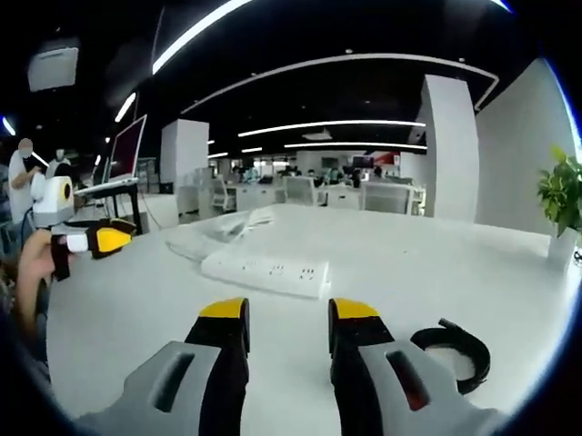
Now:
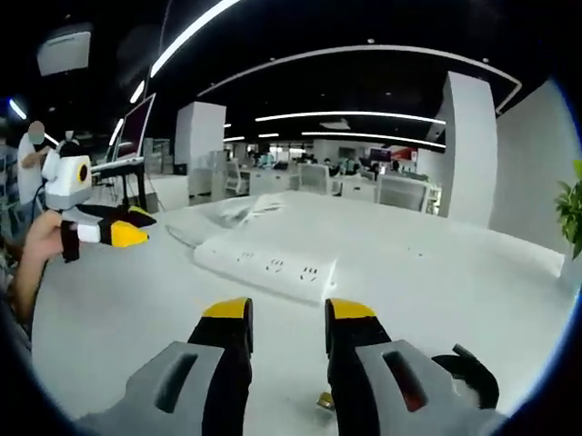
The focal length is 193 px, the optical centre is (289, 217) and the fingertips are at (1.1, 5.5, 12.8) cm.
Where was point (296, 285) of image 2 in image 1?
[296, 285]
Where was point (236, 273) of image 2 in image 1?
[243, 280]
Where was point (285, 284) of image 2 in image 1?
[287, 285]
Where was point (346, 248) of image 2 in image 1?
[337, 252]
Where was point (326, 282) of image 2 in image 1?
[321, 280]
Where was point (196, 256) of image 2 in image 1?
[203, 269]
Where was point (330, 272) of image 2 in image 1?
[324, 273]
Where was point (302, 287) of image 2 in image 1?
[301, 286]
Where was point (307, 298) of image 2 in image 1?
[307, 294]
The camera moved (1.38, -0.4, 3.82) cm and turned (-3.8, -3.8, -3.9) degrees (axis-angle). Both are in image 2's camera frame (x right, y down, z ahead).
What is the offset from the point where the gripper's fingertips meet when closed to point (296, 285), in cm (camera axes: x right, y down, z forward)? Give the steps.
Same point in image 1: (296, 285)
Lens distortion: small
With the camera's turn undone = (296, 285) rotated by (3.8, 3.8, 3.9) degrees = (304, 272)
Parallax in y = 272 - 285 = -13 px
Pixels from centre = 272 - 217 = 55 px
Depth = (focal length × move down - pixels from centre × move ahead) / parallax = (193 × (-0.4) - 55 × 3.82) / (-13) = (-77.2 - 210.1) / (-13) = -287.3 / (-13) = 22.1 cm
Right of the camera ≈ 0.9 cm
Down from the camera ≈ 8.2 cm
From the fingertips = (right, down, depth) - fingertips = (0.9, 8.2, 22.1) - (1.1, 5.5, 12.8) = (-0.2, 2.7, 9.3) cm
Between the fingers? no
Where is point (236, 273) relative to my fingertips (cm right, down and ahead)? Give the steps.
Same point in image 1: (243, 280)
Lens distortion: small
With the camera's turn undone = (243, 280) rotated by (3.8, 3.8, 3.9) degrees = (253, 263)
Parallax in x = 253 - 236 = 17 px
Pixels from centre = 253 - 289 = -36 px
Depth = (focal length × move right - pixels from centre × move ahead) / parallax = (193 × 1.38 - (-36) × 3.82) / 17 = (266.34 - (-137.52)) / 17 = 403.86 / 17 = 23.8 cm
Right of the camera ≈ -6.9 cm
Down from the camera ≈ 7.4 cm
From the fingertips = (right, down, depth) - fingertips = (-6.9, 7.4, 23.8) - (1.1, 5.5, 12.8) = (-8.0, 1.9, 11.0) cm
Between the fingers? no
